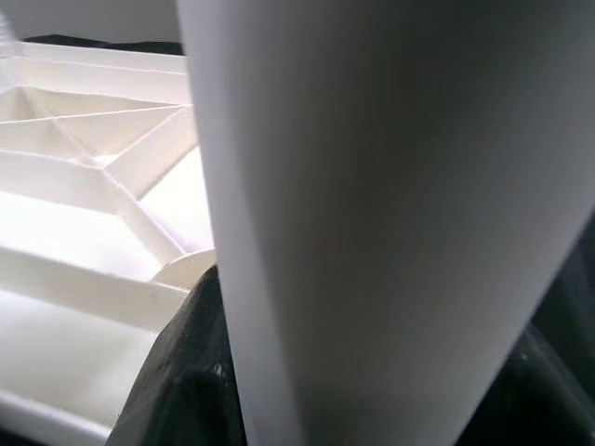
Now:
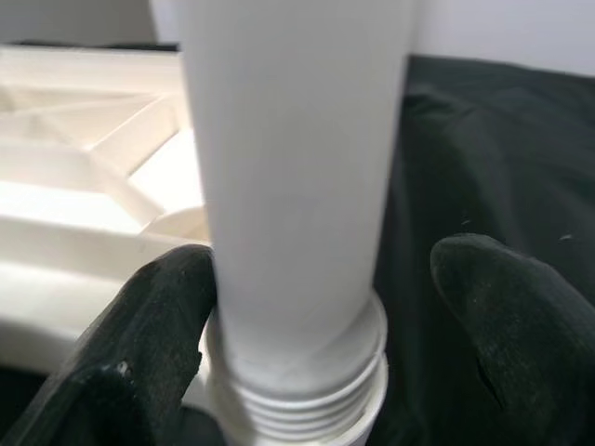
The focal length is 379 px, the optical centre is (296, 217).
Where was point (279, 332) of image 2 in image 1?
out of view
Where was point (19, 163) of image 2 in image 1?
[28, 178]
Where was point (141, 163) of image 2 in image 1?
[157, 180]
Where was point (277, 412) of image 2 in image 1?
out of view
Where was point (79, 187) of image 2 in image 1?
[89, 208]
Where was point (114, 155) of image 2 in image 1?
[129, 171]
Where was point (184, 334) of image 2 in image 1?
on the gripper
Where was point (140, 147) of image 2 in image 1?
[157, 162]
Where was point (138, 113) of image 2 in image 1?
[157, 125]
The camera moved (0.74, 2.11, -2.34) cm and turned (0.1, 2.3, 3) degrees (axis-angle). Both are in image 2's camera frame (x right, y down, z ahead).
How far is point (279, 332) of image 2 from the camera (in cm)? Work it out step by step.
Match in image 1: out of view, so can't triangulate
Depth ≈ 7.5 cm
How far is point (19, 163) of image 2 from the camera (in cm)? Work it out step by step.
Match in image 1: (28, 178)
Lens distortion: small
Corrected for the turn = (28, 178) rotated by (-0.1, -2.3, -3) degrees = (3, 192)
Disparity in y = 192 − 163 = 29 px
Pixels from centre = 192 − 217 = -25 px
Depth = (focal length × move down − pixels from centre × move ahead) ÷ disparity = (379 × 2.11 − (-25) × (-2.34)) ÷ 29 = (799.69 − 58.5) ÷ 29 = 741.19 ÷ 29 = 25.6 cm
